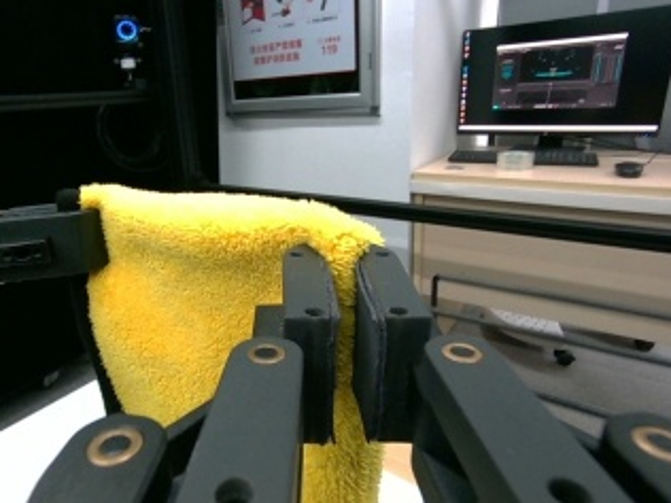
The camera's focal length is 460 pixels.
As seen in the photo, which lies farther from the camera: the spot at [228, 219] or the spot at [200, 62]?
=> The spot at [200, 62].
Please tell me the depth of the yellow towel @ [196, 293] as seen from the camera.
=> 0.15 m.
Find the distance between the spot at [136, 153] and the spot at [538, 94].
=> 1.39 m.
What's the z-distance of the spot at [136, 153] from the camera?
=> 1.56 m.
